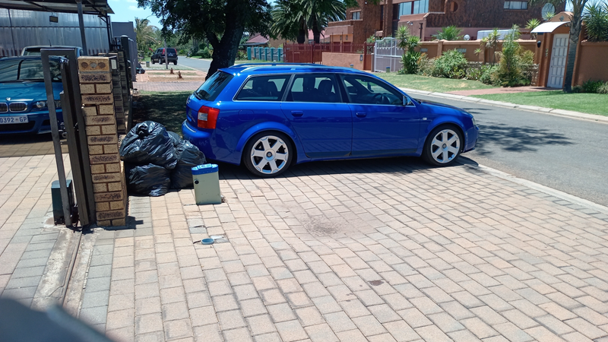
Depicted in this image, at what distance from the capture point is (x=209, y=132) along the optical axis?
6805 millimetres

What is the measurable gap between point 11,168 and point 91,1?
6.18 meters

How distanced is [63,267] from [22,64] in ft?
26.3

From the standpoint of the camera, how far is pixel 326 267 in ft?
14.4

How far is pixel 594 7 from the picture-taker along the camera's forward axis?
19.2 meters

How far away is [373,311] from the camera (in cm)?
369

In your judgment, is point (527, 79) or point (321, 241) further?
point (527, 79)

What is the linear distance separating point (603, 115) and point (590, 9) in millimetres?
7839

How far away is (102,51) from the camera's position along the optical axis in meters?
24.9

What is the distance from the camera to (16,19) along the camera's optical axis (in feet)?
63.9

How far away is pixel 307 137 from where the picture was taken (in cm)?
713

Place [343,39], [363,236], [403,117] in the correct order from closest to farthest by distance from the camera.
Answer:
[363,236], [403,117], [343,39]

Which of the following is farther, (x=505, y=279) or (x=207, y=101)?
(x=207, y=101)

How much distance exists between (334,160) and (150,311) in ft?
16.6

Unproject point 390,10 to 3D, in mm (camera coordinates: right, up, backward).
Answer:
(8815, 16426, -50438)

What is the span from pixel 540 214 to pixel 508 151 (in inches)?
149

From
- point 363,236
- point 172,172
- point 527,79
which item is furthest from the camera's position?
point 527,79

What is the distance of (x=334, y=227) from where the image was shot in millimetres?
5340

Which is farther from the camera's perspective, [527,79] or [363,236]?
[527,79]

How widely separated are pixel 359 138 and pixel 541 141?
5056 millimetres

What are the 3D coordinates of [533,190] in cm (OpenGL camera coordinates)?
(316, -27, -679)

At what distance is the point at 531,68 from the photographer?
2253cm

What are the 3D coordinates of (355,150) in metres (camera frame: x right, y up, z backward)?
(0.78, 0.30, -7.46)
